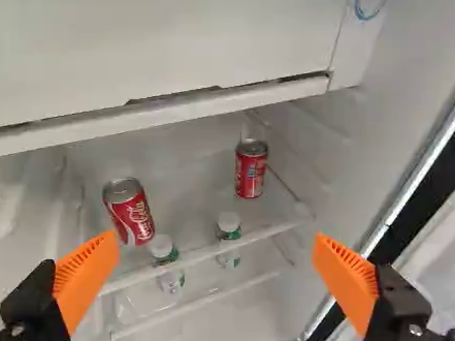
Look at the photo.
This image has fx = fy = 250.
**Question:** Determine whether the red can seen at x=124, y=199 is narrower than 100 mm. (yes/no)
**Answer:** yes

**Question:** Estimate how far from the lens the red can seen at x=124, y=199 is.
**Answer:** 341 mm

